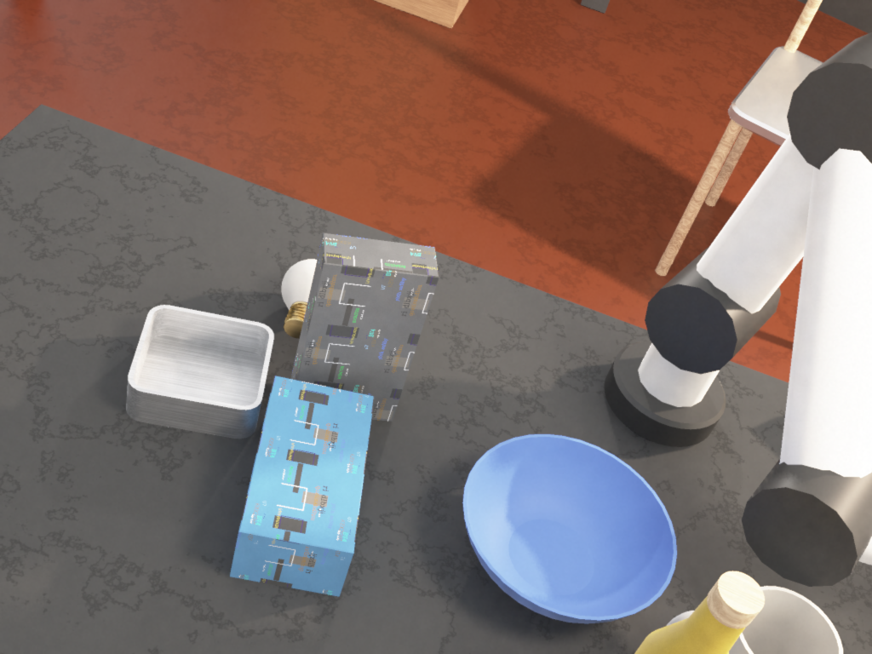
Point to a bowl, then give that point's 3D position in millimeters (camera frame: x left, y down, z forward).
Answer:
[569,529], at (-118, 179, 965)

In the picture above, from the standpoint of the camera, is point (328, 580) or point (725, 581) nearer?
point (725, 581)

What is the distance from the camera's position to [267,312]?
3.521 feet

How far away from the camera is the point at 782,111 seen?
7.620ft

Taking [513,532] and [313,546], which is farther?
[513,532]

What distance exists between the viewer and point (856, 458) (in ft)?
2.745

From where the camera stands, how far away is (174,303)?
1.052 meters

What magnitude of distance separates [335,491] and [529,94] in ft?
7.661

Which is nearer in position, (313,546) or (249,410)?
(313,546)

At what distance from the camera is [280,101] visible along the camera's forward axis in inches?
107.07

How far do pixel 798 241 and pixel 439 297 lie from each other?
1.259 feet

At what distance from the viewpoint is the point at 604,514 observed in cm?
96.9

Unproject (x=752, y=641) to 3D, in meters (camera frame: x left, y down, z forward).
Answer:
(-0.258, 0.256, 0.890)

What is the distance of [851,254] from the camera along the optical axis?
826 millimetres

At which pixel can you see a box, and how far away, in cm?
[365, 317], 91.3 cm

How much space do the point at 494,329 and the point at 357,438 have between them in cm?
27.9

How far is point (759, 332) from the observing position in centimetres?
251.7

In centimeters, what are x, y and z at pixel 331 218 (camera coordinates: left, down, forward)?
(11.5, -11.9, 120.2)

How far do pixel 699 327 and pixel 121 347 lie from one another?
524 mm
